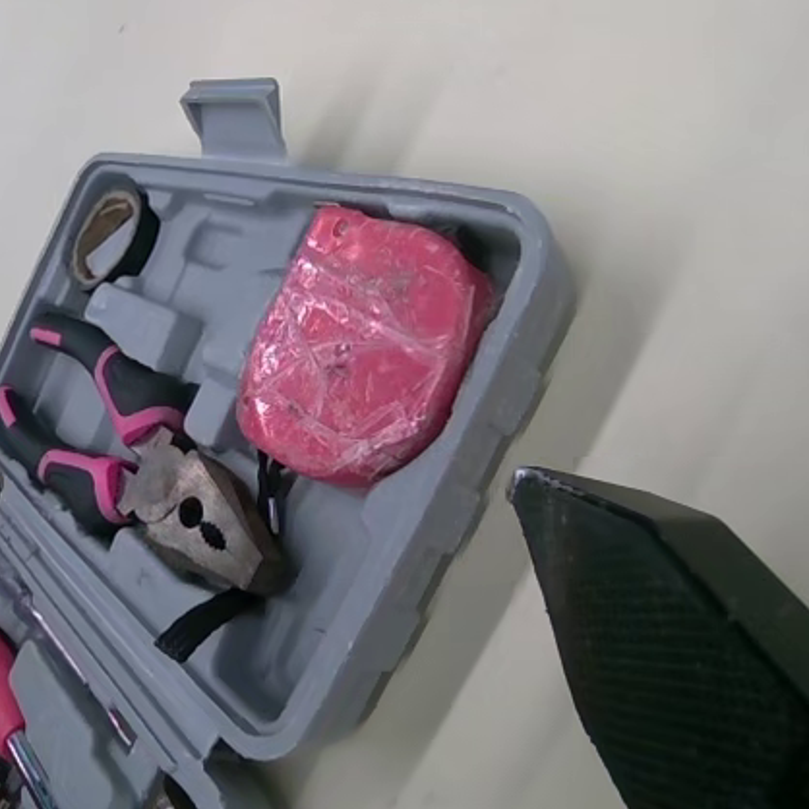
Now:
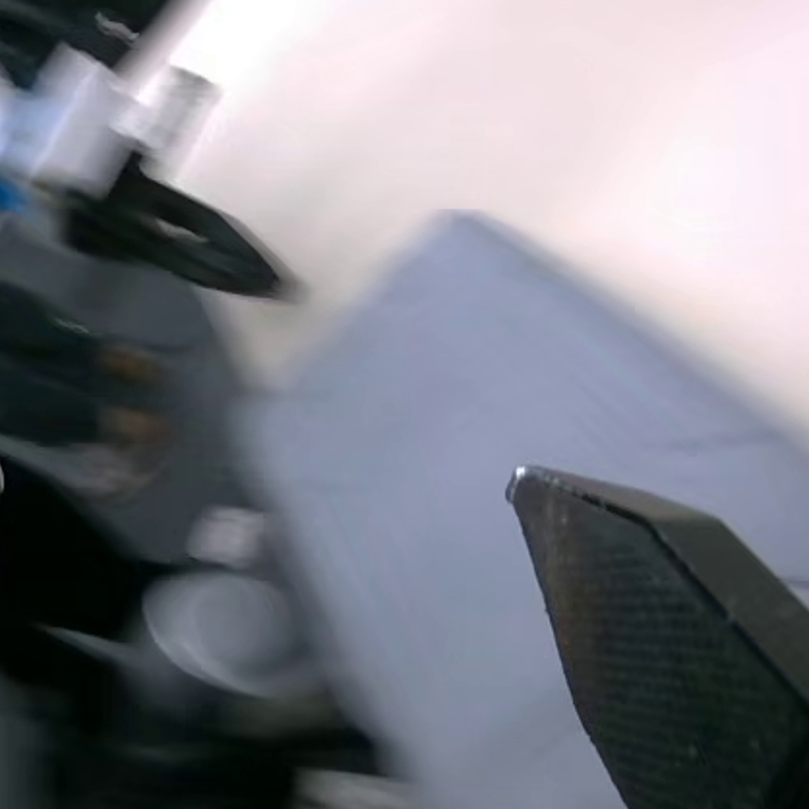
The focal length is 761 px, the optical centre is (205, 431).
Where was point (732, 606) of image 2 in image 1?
on the gripper
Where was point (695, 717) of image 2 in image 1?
on the gripper
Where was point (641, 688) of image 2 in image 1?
on the gripper
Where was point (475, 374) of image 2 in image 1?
out of view
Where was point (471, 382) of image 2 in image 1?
out of view
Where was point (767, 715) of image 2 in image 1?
on the gripper
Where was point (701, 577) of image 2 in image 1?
on the gripper
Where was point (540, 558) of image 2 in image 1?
on the gripper
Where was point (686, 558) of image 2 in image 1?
on the gripper
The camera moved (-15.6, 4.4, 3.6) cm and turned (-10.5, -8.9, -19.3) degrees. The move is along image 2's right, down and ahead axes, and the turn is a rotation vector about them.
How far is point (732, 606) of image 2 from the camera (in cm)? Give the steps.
In image 1: it moves with the camera, so can't triangulate
Estimated depth ≈ 6.2 cm
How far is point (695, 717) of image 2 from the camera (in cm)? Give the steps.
In image 1: it moves with the camera, so can't triangulate
Estimated depth ≈ 6.6 cm
